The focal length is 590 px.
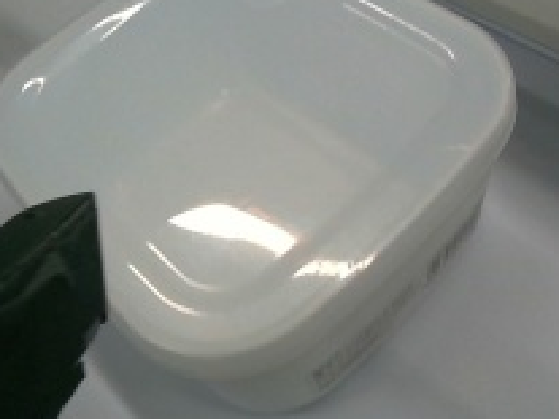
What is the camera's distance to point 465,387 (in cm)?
16.6

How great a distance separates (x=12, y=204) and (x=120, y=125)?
4.10 inches

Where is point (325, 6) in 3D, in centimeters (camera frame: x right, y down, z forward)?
(1.3, -5.7, 16.2)

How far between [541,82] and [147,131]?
0.15 metres

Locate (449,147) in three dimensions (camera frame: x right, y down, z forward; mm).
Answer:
(39, -14, 133)

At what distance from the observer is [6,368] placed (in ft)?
0.22

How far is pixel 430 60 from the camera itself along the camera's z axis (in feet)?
0.48

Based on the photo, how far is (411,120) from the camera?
0.14 m

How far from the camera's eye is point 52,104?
16.1cm

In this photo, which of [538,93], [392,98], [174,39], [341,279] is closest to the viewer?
[341,279]

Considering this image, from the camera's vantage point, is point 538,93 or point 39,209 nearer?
point 39,209

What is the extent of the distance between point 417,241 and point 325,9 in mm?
73

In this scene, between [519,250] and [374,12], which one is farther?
[519,250]

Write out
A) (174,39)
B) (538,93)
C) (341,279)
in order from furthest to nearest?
1. (538,93)
2. (174,39)
3. (341,279)

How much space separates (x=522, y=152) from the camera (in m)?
0.20

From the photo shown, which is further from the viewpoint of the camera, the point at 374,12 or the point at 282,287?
the point at 374,12

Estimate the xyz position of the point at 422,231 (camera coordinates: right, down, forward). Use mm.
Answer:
(32, 5, 129)

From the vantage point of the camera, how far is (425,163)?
5.20 inches

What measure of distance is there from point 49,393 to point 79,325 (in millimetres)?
10

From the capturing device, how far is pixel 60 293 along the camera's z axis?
79mm

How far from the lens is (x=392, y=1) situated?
0.16m

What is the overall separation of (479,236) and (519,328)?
32 mm
